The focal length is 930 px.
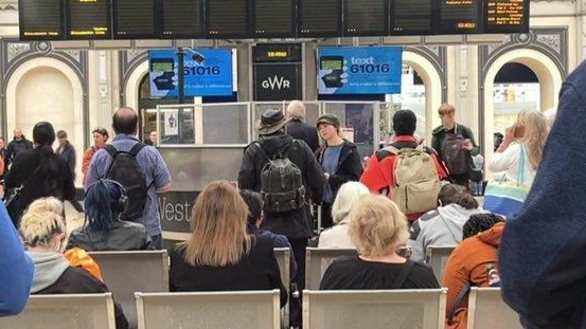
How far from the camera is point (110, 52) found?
18815 millimetres

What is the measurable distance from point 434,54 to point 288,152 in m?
13.3

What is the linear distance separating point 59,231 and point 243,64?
8207 millimetres

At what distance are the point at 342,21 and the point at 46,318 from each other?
781 centimetres

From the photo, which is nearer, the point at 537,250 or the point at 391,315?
the point at 537,250

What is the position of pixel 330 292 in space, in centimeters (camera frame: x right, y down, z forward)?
(14, 48, 350)

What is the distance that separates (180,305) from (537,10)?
55.0ft

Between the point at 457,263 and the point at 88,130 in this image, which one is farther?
the point at 88,130

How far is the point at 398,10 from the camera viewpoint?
1097 cm

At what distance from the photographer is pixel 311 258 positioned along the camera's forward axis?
16.5 feet

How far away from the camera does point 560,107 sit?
1.46 m

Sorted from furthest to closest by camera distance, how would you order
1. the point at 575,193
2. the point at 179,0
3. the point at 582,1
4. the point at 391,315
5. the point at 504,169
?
the point at 582,1 > the point at 179,0 > the point at 504,169 > the point at 391,315 > the point at 575,193

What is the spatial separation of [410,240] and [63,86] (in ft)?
48.0

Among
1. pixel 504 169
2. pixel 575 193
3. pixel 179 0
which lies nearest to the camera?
pixel 575 193

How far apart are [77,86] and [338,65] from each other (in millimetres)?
8496

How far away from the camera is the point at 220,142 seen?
10.3 meters

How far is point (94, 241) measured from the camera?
16.8 ft

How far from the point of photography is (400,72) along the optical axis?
12.4m

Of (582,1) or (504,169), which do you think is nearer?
(504,169)

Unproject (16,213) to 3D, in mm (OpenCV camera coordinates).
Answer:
(-2191, 386, 7379)

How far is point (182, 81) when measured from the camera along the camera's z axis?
39.7ft

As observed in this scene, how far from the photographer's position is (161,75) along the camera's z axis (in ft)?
42.3

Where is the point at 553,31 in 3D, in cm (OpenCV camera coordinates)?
(534, -274, 1908)
